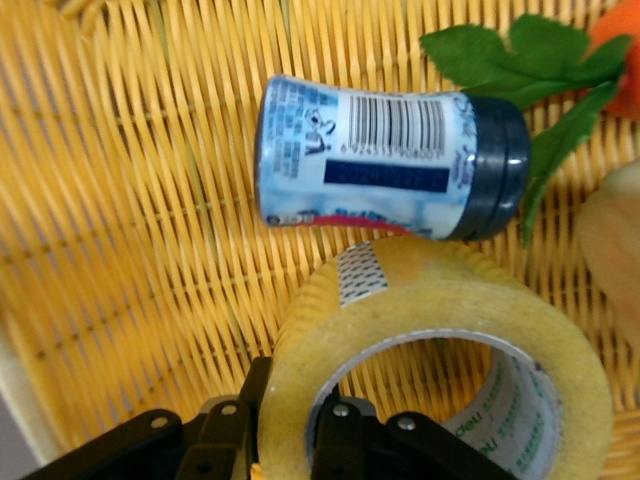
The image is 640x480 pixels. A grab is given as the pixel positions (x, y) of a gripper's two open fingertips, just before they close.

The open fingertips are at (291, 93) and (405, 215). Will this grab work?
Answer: No

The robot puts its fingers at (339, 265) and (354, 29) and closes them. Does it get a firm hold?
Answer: Yes

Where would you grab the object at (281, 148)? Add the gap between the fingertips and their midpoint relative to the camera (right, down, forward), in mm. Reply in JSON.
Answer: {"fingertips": [[370, 251], [389, 62]], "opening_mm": 67, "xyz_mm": [21, -29, 141]}

